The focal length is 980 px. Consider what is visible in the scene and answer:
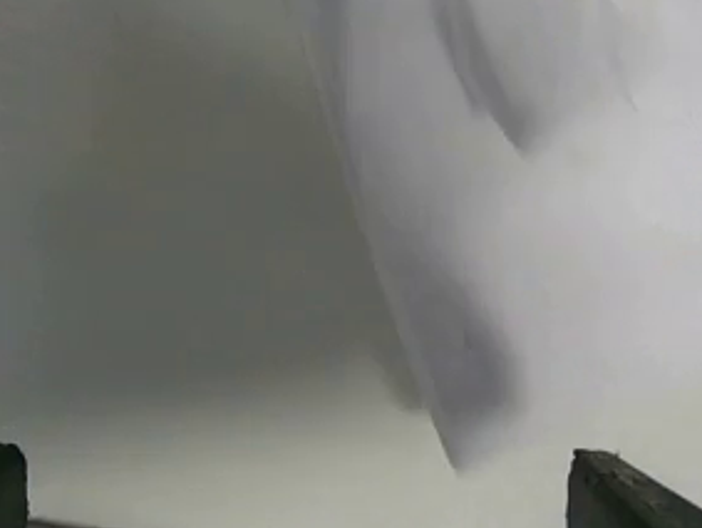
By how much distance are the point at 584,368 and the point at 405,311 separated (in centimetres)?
4.4

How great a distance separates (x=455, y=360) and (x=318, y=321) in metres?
0.030

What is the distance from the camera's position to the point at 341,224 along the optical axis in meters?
0.151

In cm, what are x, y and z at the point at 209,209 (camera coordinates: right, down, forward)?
(-2.1, -0.8, 14.4)

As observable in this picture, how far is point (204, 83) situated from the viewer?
129 millimetres

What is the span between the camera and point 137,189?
139 millimetres

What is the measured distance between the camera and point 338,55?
13.0cm

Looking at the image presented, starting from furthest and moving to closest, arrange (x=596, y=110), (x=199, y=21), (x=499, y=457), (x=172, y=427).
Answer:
(x=499, y=457), (x=172, y=427), (x=596, y=110), (x=199, y=21)

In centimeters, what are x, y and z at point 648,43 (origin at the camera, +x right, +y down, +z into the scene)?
(4.1, -3.0, 13.8)

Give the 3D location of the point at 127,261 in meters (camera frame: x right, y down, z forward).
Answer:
(-0.034, 0.000, 0.148)

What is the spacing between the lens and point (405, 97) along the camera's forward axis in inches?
5.38

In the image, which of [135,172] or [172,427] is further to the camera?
[172,427]

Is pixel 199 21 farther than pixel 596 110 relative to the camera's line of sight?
No

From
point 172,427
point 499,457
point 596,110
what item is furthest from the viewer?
point 499,457

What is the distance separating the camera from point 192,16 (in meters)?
0.122

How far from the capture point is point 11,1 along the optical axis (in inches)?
4.59

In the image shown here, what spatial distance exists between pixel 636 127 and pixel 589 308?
4.0 centimetres

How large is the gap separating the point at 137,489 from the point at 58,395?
0.034m

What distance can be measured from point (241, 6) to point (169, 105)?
1.7cm

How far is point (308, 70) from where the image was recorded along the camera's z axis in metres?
0.131

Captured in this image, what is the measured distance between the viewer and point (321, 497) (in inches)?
8.03

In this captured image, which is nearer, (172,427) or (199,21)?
(199,21)
